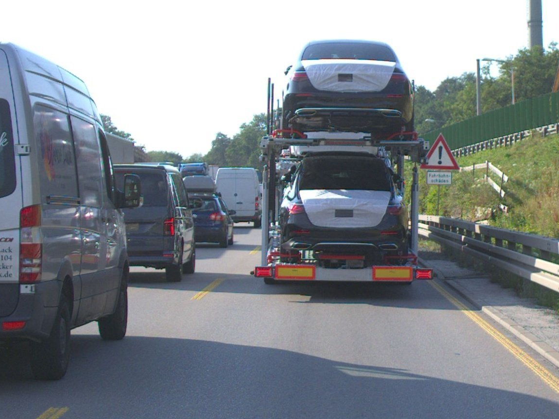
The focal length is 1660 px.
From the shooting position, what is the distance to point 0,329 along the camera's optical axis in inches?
460

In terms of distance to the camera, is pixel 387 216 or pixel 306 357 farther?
pixel 387 216

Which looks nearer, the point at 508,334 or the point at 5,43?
the point at 5,43

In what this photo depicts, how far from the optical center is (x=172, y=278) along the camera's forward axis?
27058mm

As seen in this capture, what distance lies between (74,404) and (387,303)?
11323mm

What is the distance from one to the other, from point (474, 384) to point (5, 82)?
441 centimetres

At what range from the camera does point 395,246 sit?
901 inches

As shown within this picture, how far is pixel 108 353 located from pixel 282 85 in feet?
41.0

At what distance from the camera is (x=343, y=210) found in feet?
75.1

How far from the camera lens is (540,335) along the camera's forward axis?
17.1 meters

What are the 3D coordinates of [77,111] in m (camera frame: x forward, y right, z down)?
(14.12, -1.70, -0.82)

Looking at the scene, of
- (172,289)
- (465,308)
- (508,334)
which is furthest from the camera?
(172,289)

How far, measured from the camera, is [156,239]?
26764mm

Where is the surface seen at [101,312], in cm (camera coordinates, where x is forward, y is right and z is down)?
(1463, -156, 89)

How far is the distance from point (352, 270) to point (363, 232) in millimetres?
636

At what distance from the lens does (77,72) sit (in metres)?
14.6

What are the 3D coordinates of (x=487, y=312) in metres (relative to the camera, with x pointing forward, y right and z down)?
(20.91, 2.62, 1.29)

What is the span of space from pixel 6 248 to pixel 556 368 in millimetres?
5208

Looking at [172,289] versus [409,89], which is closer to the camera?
[409,89]

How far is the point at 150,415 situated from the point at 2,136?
2221mm

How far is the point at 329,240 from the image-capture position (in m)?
22.9

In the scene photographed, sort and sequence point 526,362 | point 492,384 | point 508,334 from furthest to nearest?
point 508,334, point 526,362, point 492,384

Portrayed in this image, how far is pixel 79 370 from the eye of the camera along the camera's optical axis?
14.1 m
